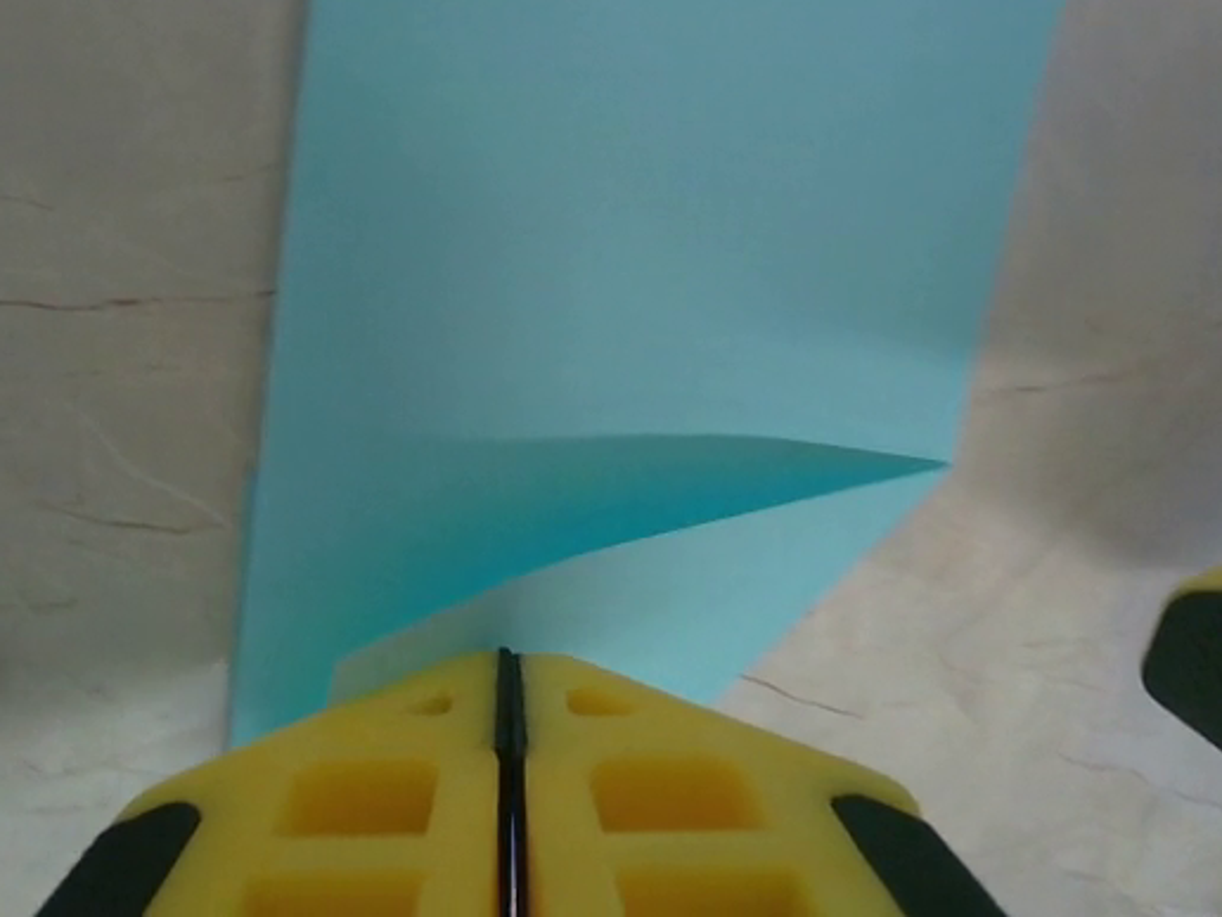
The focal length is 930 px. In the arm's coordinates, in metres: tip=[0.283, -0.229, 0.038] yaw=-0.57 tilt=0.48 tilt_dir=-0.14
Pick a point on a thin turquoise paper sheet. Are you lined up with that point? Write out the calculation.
Thin turquoise paper sheet: pixel (676, 58)
Spot straight below the gripper: (438, 611)
Gap right in the image ≈ 0.028 m
Gap up in the image ≈ 0.063 m
Image right, in the arm's axes = (cos(yaw), sin(yaw)) = (cos(-0.57), sin(-0.57)) = (0.842, -0.540)
Image up, in the arm's axes = (-sin(yaw), cos(yaw)) = (0.540, 0.842)
Move = gap right × image right + gap up × image up = 0.028 × (0.842, -0.540) + 0.063 × (0.540, 0.842) = (0.058, 0.038) m
Target = tip + move = (0.283, -0.229) + (0.058, 0.038) = (0.341, -0.191) m
Length of the move = √(0.058² + 0.038²) = 0.069 m
Lined up (within 0.02 m)? 0.069 ≥ 0.02, so no
